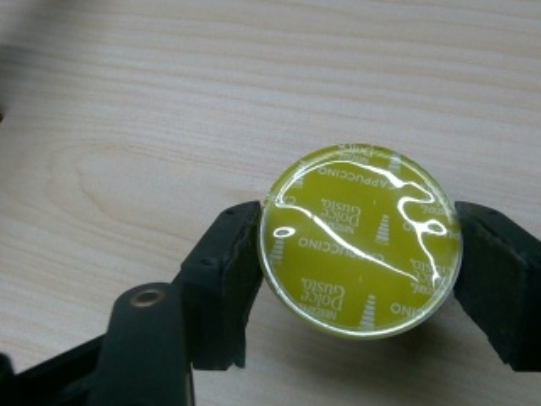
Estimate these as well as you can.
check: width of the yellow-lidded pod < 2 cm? no
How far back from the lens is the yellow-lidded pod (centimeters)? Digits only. 8.2
